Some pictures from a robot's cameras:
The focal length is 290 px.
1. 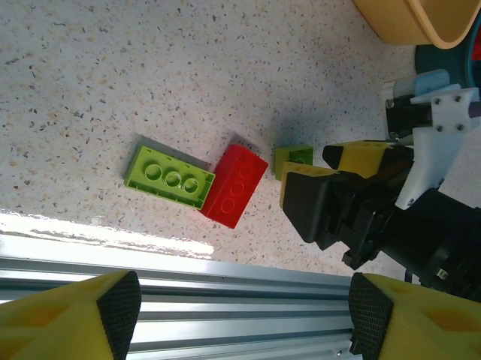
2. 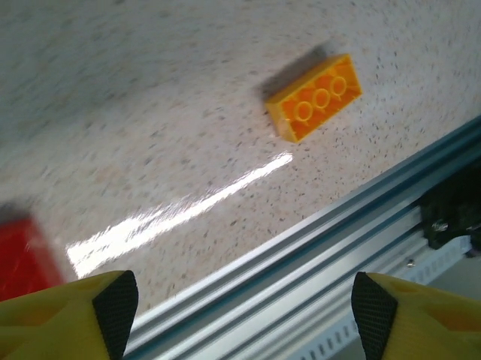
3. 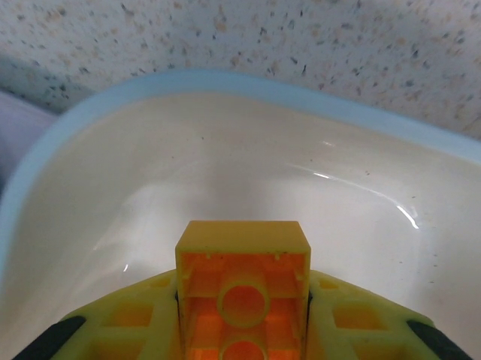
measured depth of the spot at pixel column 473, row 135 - 13.2 cm
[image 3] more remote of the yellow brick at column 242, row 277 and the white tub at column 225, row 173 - The white tub
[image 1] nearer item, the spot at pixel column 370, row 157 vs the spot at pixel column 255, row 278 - The spot at pixel column 370, row 157
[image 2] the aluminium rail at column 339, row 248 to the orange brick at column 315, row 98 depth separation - 7.9 cm
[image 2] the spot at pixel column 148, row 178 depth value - 18.9 cm
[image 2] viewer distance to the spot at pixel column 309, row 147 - 23.0 cm
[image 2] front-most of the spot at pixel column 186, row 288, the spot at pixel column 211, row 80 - The spot at pixel column 211, row 80
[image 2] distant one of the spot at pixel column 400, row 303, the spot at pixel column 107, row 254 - The spot at pixel column 107, row 254
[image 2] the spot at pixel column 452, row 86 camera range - 27.4 cm
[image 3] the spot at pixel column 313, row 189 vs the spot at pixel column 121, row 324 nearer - The spot at pixel column 121, row 324
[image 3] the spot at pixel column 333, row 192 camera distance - 12.8 cm
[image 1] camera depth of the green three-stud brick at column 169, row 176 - 22.1 cm
